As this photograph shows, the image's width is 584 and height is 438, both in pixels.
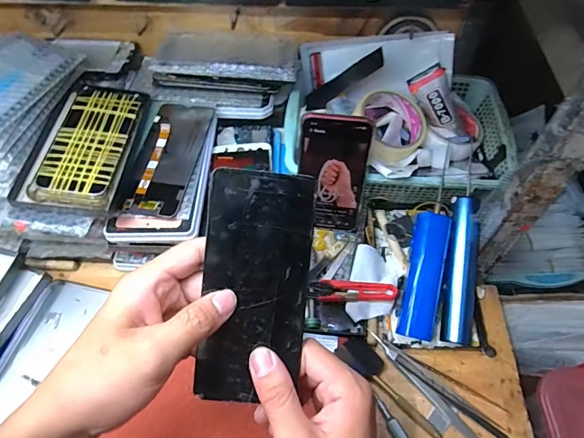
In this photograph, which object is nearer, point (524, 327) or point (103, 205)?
point (103, 205)

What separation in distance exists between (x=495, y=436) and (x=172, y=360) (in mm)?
320

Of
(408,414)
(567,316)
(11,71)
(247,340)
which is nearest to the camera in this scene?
(247,340)

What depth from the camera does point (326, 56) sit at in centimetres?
51.6

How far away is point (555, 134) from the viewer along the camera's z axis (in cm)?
30.3

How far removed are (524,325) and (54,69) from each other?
0.627 meters

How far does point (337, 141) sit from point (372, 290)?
16.2 cm

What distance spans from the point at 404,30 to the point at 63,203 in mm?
424

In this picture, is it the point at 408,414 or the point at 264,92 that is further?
the point at 264,92

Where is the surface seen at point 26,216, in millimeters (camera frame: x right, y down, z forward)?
(-263, -2, 398)

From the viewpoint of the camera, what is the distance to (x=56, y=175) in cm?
40.9

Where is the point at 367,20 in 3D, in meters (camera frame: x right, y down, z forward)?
(0.092, -0.244, 0.494)

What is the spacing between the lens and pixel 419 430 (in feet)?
1.232

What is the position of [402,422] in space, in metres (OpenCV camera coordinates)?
(0.104, 0.192, 0.379)

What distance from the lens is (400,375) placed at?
1.333ft

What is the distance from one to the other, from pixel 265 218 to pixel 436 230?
0.227m

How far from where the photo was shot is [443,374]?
402 millimetres

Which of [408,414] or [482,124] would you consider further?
[482,124]

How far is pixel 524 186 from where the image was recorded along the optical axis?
0.345 metres

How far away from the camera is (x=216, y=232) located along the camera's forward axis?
0.895ft

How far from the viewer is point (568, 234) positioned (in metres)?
0.597

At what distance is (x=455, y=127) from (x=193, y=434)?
0.457m

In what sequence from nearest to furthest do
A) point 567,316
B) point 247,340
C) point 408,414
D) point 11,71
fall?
point 247,340 < point 408,414 < point 11,71 < point 567,316
